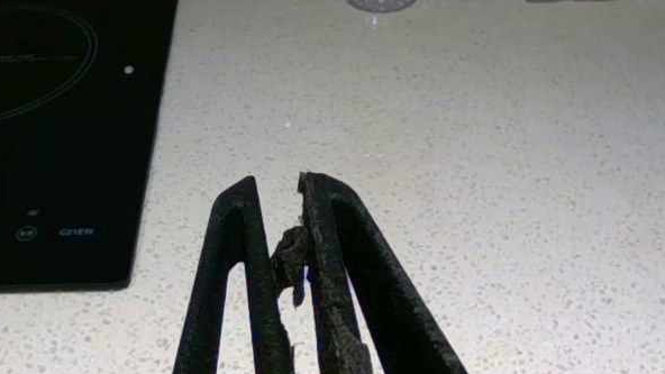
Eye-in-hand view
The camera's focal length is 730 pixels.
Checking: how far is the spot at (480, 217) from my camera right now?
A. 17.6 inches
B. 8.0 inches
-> A
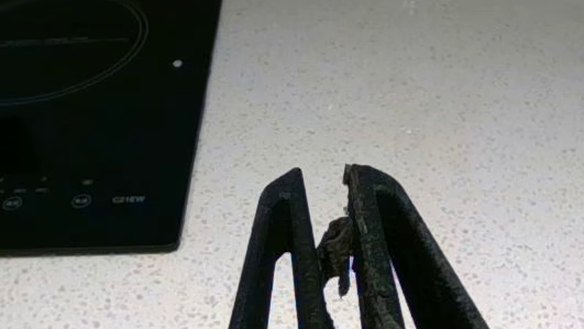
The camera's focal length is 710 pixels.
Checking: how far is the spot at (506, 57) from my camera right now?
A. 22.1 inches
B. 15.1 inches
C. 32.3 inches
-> A
